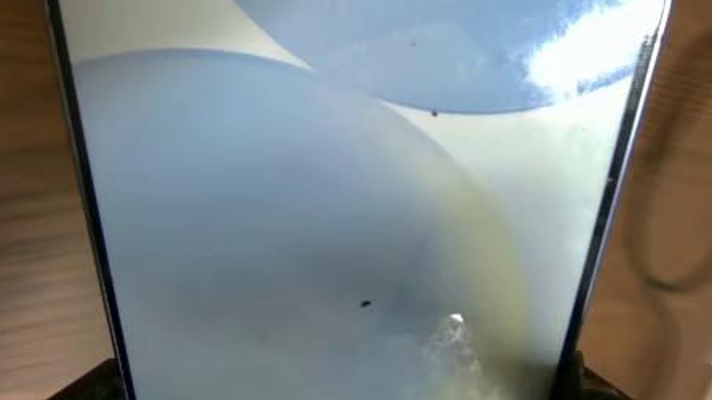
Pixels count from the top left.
- Compare the depth of the spot at pixel column 47, row 218 and the spot at pixel column 436, row 253. Which is farther? Answer in a sentence.
- Out of the spot at pixel column 47, row 218 and the spot at pixel column 436, row 253, the one further from the camera is the spot at pixel column 47, row 218.
- Please report the distance between the lens and the spot at pixel column 194, row 106. Measure in inches. Answer in a sentence.
- Relative to the camera, the spot at pixel column 194, row 106 sits at a depth of 2.7 in.
- Find out if the spot at pixel column 400, row 85 is farther than 2 in from the camera
- Yes.
